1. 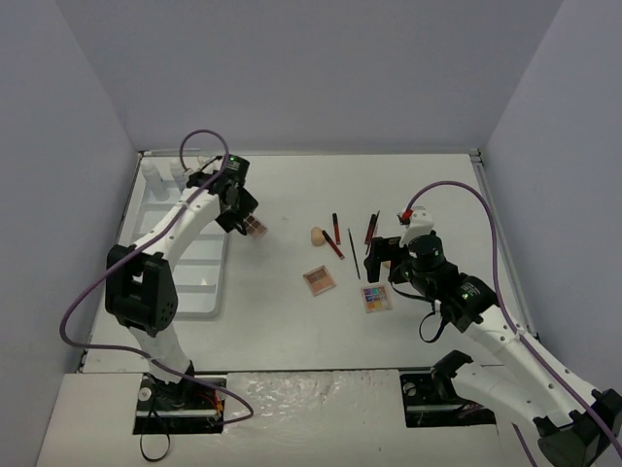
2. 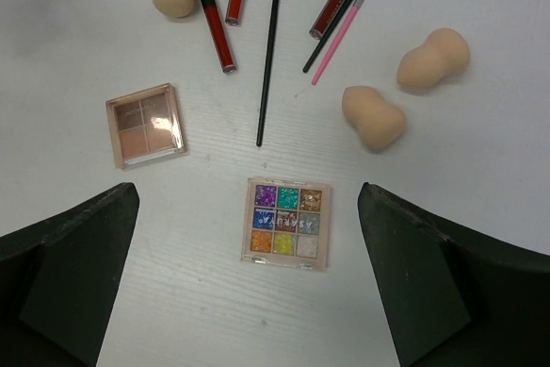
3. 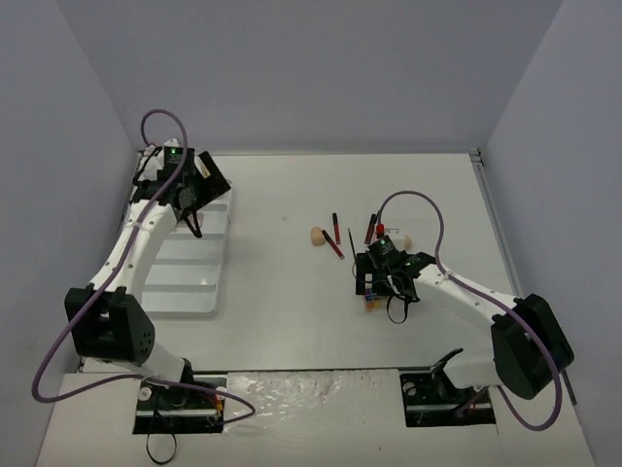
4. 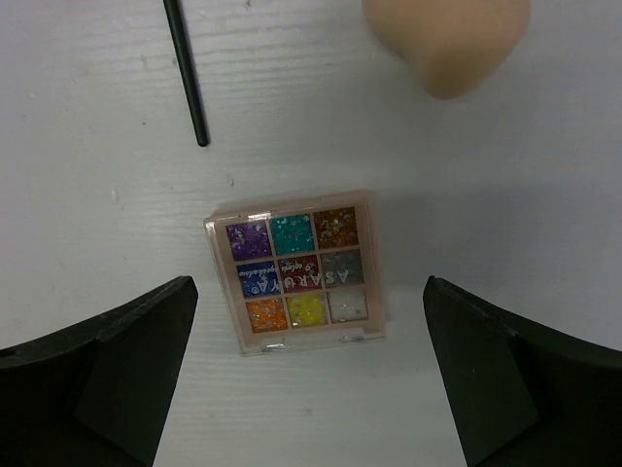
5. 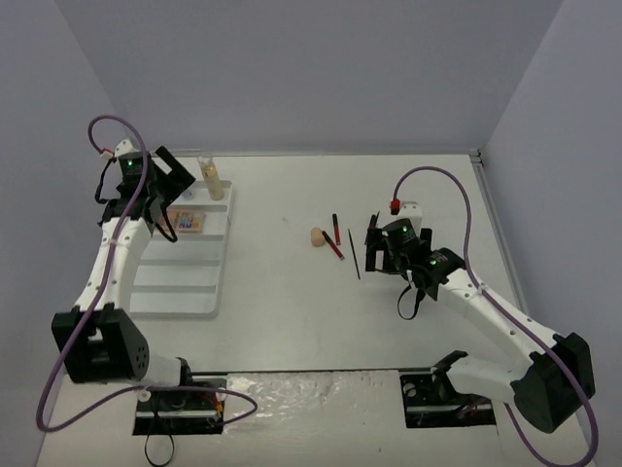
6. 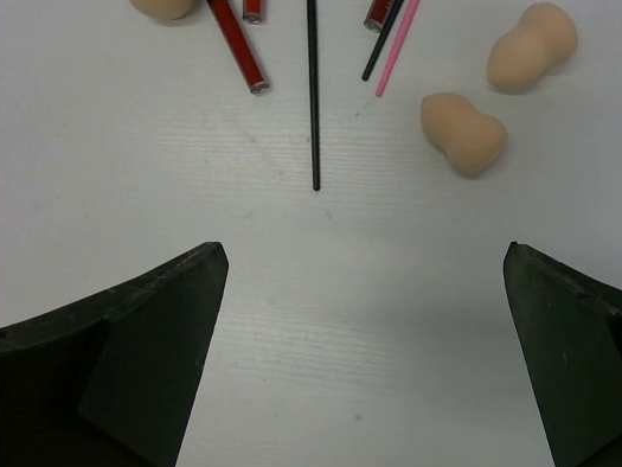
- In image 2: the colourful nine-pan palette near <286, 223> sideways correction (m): right 0.034
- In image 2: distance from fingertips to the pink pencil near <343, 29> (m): 0.233
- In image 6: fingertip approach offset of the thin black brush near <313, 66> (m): 0.177
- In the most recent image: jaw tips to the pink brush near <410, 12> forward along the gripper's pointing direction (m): 0.201
